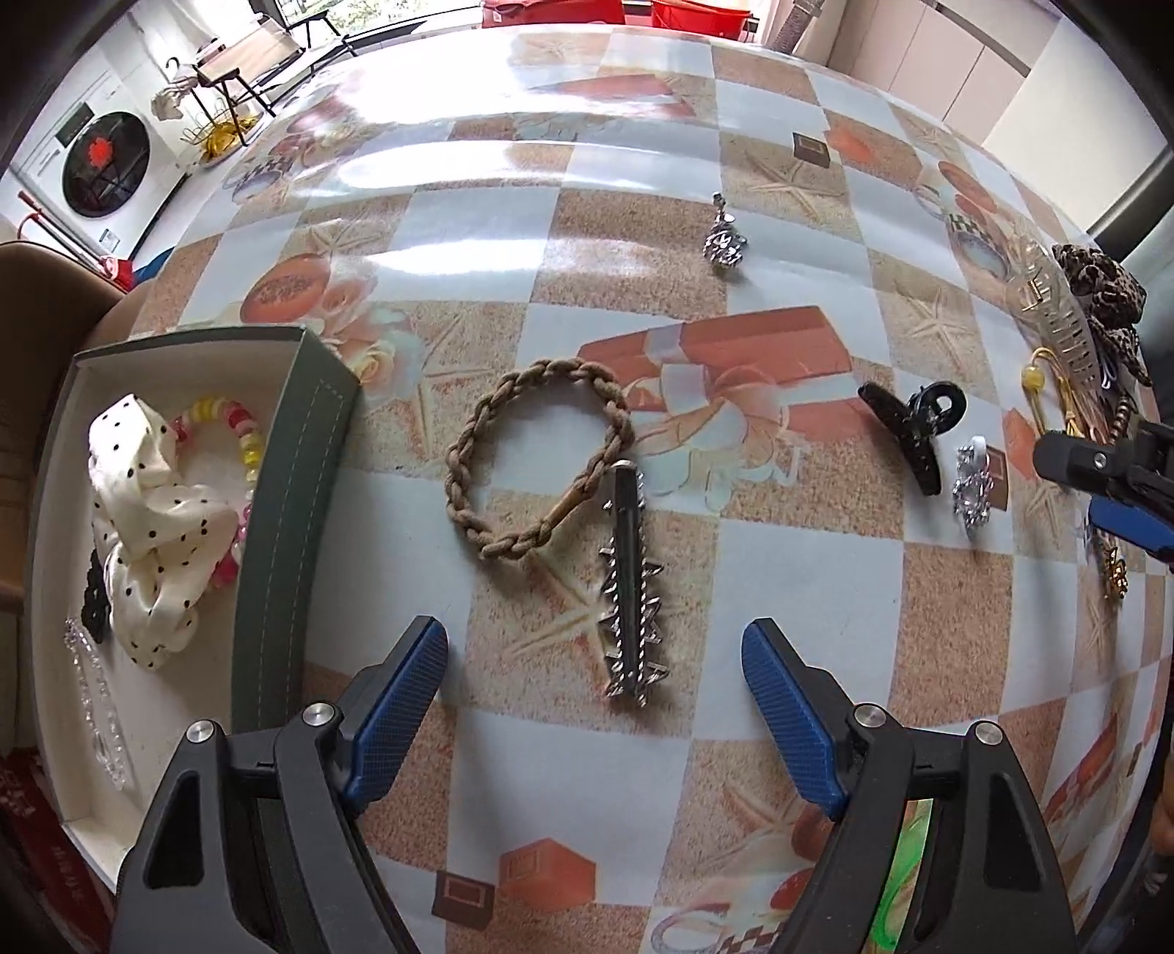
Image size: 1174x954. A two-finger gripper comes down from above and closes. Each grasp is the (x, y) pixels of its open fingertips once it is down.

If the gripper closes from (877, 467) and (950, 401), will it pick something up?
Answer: Yes

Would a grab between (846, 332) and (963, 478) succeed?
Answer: Yes

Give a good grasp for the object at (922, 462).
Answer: [[871, 487], [945, 379]]

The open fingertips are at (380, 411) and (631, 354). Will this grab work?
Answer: No

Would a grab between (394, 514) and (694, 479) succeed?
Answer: Yes

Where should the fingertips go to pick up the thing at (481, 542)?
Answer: [[424, 475], [662, 484]]

